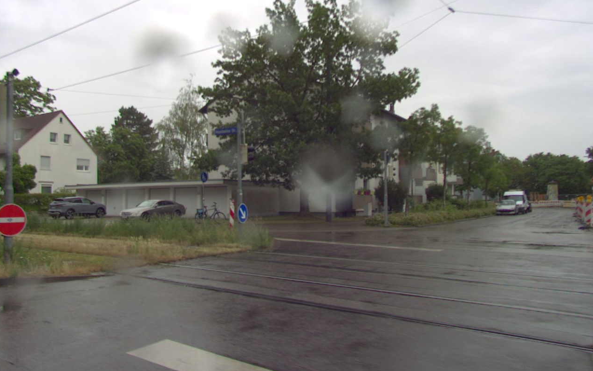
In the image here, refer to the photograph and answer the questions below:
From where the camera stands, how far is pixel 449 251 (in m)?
12.2

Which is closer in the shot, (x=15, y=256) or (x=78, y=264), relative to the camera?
(x=78, y=264)

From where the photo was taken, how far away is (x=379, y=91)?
24446 millimetres

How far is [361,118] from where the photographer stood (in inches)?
1222

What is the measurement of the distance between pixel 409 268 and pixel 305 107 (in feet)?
50.9

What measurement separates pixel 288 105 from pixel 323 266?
50.4 ft

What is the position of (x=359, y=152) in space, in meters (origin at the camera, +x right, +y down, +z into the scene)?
(3.78, -1.97, 28.71)

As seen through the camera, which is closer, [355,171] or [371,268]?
[371,268]

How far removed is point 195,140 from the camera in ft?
173

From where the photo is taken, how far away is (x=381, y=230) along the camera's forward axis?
2247 cm

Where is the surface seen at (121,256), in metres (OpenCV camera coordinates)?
(-4.36, 1.71, 11.24)

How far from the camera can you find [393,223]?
24938 millimetres

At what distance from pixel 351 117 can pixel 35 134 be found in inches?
1357

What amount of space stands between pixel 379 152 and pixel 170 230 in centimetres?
1454

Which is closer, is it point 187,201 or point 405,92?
point 405,92

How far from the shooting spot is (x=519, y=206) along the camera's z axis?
161 ft

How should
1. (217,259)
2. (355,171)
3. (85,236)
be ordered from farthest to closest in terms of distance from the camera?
(355,171) → (85,236) → (217,259)

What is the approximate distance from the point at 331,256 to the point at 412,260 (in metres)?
1.85

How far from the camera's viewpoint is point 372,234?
2549 cm

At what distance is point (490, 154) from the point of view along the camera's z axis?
43.7 m

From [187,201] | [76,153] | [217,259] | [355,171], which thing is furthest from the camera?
[76,153]

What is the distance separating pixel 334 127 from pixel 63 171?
1370 inches

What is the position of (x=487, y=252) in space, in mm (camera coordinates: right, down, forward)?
(4778, 1663, 12329)
